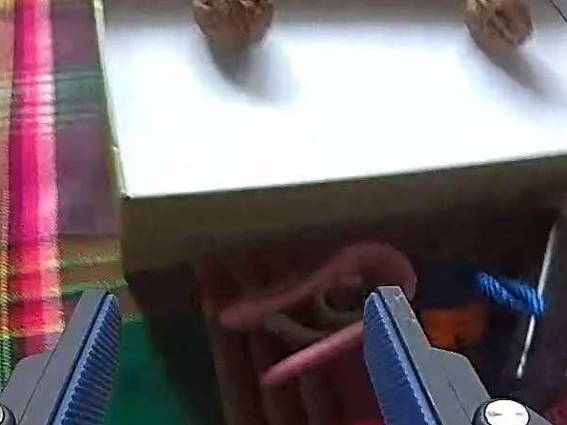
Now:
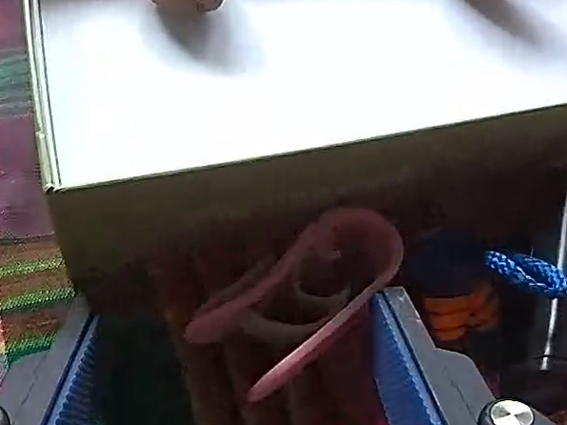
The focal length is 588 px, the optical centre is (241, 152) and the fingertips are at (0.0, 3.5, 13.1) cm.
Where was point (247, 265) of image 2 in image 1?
[278, 275]
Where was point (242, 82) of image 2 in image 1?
[280, 113]
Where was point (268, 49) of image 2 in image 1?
[304, 84]
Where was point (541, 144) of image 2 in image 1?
[539, 187]
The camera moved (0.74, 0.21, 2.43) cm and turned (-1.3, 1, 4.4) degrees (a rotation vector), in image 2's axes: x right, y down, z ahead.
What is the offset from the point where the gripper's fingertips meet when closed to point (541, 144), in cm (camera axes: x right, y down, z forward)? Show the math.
Match in image 1: (539, 187)
Lens distortion: too large to triangulate
Depth by eye ~ 14.7 cm
Right of the camera ~ 8.3 cm
Down from the camera ~ -0.2 cm
From the fingertips = (right, down, depth) - fingertips = (8.3, -0.2, 14.7) - (0.0, 3.5, 13.1) = (8.3, -3.7, 1.6) cm
If I closed now, would that point be between the fingertips? no
